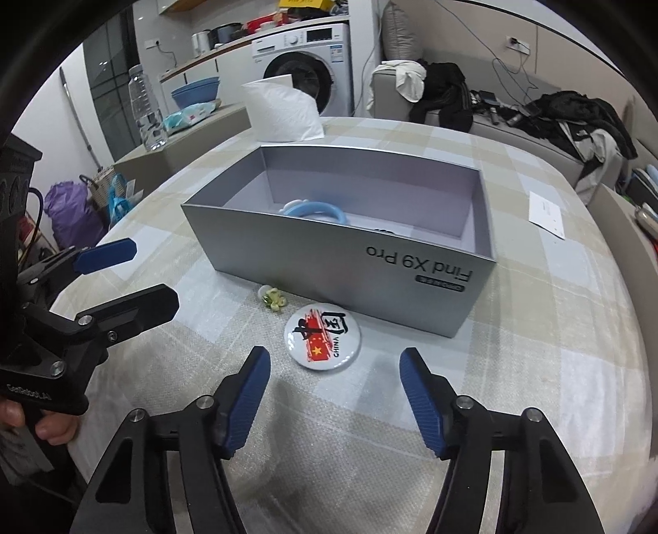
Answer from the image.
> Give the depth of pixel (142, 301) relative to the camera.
8.6 cm
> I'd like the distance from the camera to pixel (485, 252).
10.0 cm
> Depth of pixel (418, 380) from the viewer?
8.9 cm
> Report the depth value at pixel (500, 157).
31.5 cm
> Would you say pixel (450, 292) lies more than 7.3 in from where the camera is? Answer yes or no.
No
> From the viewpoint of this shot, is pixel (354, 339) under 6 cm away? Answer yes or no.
No
